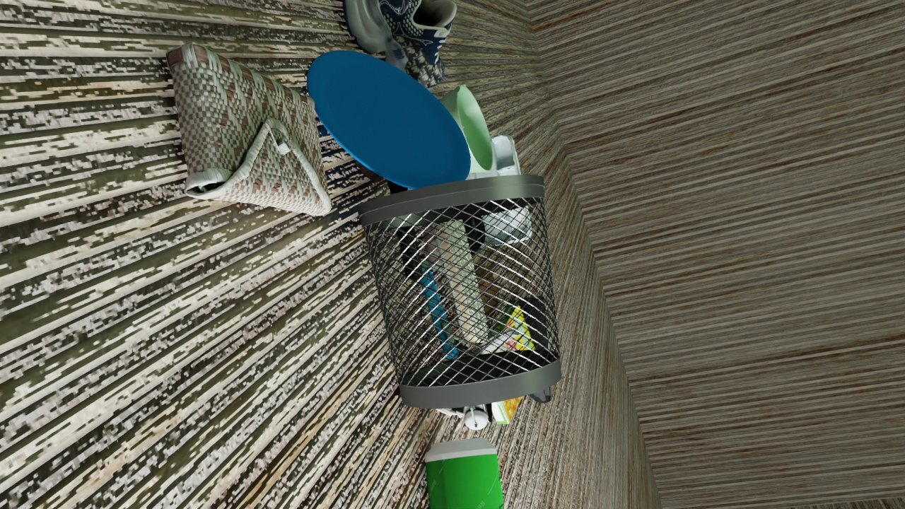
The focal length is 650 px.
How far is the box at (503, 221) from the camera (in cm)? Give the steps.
Edge pixels: (491, 138), (515, 242)
Actual size across the line of sight ≈ 19.8 cm
Apparent size = √((515 − 491)² + (242 − 138)²) = 107 px
Distance from the camera = focal length × actual size / apparent size = 650 × 19.8 / 107 = 120.3 cm
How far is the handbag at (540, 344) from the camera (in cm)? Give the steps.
Edge pixels: (528, 298), (547, 402)
Actual size across the line of sight ≈ 21.9 cm
Apparent size = √((547 − 528)² + (402 − 298)²) = 106 px
Distance from the camera = focal length × actual size / apparent size = 650 × 21.9 / 106 = 134.3 cm
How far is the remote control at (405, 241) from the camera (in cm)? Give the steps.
Edge pixels: (396, 184), (416, 279)
Actual size across the line of sight ≈ 13.2 cm
Apparent size = √((416 − 396)² + (279 − 184)²) = 97 px
Distance from the camera = focal length × actual size / apparent size = 650 × 13.2 / 97 = 88.5 cm
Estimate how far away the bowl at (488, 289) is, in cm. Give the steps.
Edge pixels: (481, 266), (493, 316)
Actual size across the line of sight ≈ 9.2 cm
Apparent size = √((493 − 481)² + (316 − 266)²) = 51 px
Distance from the camera = focal length × actual size / apparent size = 650 × 9.2 / 51 = 117.3 cm
